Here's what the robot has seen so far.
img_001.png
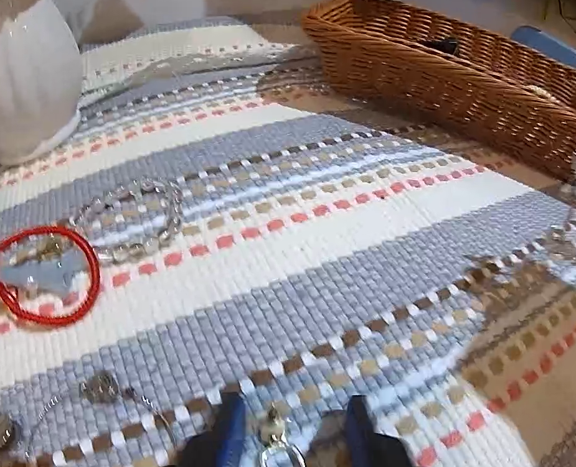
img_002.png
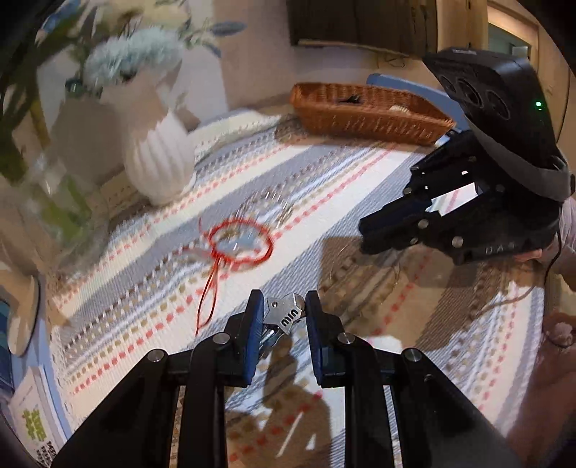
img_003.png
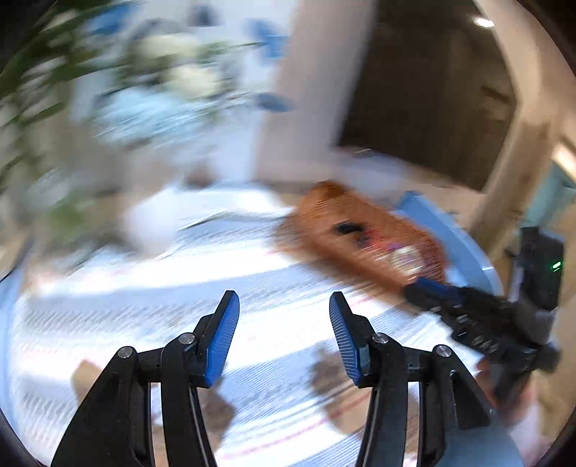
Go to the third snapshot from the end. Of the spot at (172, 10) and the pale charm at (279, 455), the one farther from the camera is the spot at (172, 10).
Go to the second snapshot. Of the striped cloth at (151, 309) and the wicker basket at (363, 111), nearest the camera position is the striped cloth.
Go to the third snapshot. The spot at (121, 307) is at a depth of 21.0 cm.
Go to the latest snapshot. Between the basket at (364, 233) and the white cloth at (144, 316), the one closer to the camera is the white cloth.
